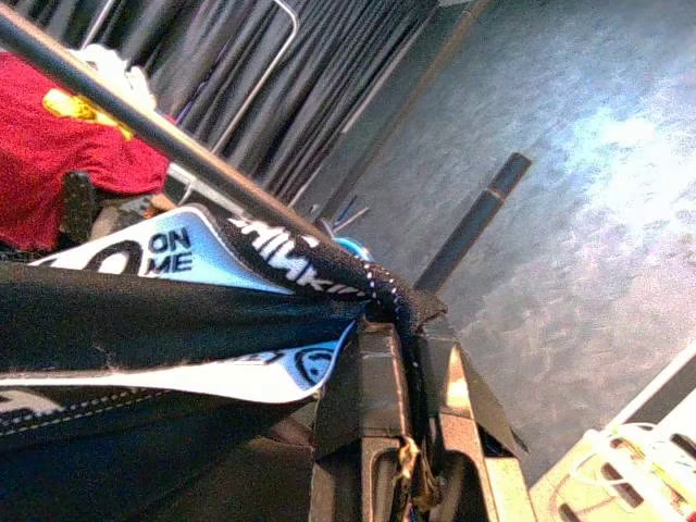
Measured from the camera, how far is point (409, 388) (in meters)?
0.07

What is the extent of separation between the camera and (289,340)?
0.11 meters

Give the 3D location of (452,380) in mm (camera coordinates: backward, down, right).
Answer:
(-73, 21, 18)

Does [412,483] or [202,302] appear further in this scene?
[202,302]

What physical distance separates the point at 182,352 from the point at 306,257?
0.04m

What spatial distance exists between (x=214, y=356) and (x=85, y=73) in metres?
0.59

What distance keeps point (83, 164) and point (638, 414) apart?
1403 mm

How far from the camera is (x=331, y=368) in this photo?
9.5 centimetres

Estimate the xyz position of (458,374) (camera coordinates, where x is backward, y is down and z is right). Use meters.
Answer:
(-0.074, 0.020, 0.019)

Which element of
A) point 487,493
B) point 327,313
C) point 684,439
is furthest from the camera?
point 684,439

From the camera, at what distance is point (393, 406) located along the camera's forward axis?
0.07m

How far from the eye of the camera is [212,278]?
11.0 centimetres

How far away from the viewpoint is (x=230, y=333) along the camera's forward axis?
11.1 cm

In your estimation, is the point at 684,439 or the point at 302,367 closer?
the point at 302,367

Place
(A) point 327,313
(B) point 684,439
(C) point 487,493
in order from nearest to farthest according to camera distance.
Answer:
(C) point 487,493, (A) point 327,313, (B) point 684,439

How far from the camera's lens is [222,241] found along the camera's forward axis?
0.11 meters

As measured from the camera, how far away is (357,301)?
100mm

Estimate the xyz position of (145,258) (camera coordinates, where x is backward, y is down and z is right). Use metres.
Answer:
(-0.121, 0.000, -0.056)

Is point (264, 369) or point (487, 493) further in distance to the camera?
point (264, 369)

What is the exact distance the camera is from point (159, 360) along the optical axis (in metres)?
0.12

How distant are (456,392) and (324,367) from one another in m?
0.04

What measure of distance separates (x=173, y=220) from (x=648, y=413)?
1.19 meters

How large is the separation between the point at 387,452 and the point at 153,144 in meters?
0.65
